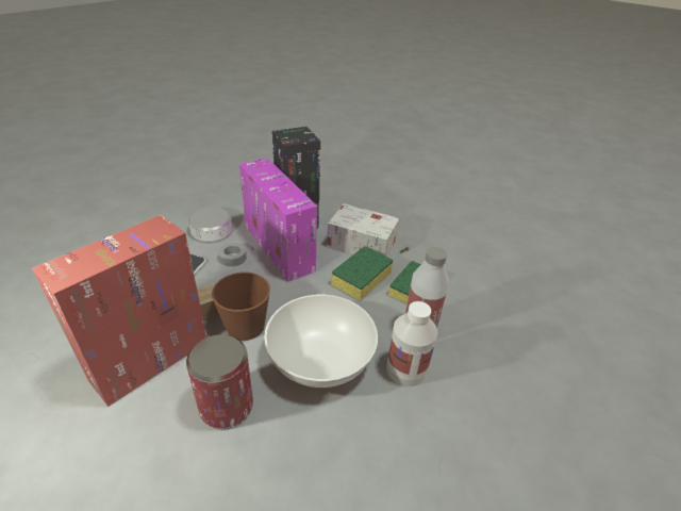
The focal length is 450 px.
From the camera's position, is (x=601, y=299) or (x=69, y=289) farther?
(x=601, y=299)

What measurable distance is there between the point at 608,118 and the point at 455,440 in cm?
146.2

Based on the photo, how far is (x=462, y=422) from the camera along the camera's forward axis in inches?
24.39

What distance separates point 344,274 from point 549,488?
1.436 feet

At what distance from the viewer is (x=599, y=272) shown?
0.896 metres

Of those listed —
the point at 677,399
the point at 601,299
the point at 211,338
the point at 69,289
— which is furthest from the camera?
the point at 601,299

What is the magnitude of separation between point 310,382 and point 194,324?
20.1 centimetres

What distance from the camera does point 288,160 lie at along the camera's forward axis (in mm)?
838

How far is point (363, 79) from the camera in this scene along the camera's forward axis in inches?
70.82

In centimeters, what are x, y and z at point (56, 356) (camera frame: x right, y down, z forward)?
(-42.8, 15.2, 67.3)

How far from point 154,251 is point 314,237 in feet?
1.015

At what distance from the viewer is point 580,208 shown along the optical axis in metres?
1.088

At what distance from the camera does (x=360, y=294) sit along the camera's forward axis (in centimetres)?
78.7

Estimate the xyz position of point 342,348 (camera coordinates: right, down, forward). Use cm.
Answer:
(0.3, 14.7, 70.5)

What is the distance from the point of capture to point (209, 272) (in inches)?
33.04

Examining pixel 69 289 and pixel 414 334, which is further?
pixel 414 334

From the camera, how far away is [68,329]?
0.527m

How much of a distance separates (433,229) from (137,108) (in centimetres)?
106.8

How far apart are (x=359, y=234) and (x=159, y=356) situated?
1.361 feet

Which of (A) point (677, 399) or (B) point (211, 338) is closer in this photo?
(B) point (211, 338)

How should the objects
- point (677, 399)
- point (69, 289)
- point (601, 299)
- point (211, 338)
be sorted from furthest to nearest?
point (601, 299) → point (677, 399) → point (211, 338) → point (69, 289)

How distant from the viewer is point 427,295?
2.169 feet

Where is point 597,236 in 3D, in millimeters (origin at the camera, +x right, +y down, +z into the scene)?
(573, -42, 994)
